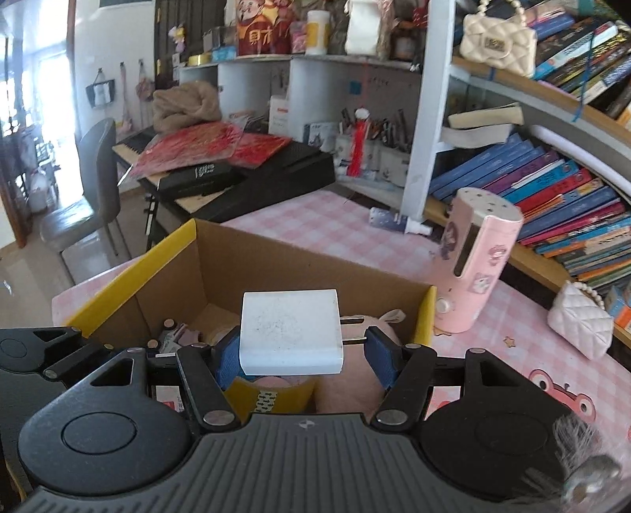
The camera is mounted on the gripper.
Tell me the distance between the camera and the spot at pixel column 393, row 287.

Approx. 22.9 cm

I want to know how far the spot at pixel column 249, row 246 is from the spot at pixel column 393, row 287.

Approx. 13.3 cm

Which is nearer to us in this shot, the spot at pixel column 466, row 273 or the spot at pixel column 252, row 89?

The spot at pixel column 466, row 273

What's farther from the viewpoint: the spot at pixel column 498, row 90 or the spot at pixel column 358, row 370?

The spot at pixel column 498, row 90

